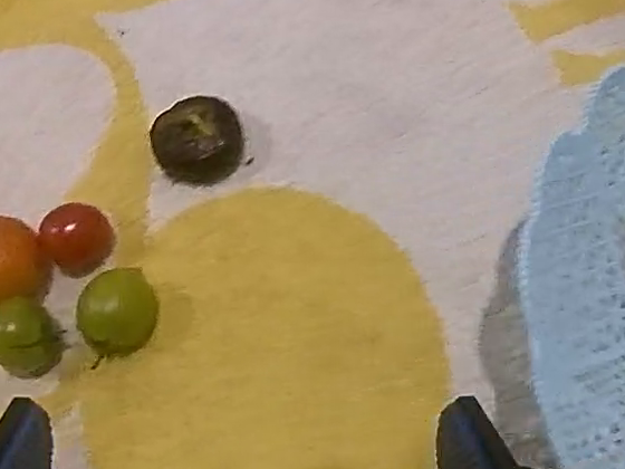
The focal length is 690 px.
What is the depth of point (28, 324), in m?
0.242
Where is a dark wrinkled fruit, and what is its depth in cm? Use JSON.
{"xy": [199, 141], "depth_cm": 27.3}
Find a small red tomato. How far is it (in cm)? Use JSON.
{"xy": [75, 231], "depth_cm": 26.2}
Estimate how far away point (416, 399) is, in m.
0.217
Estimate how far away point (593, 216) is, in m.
0.203
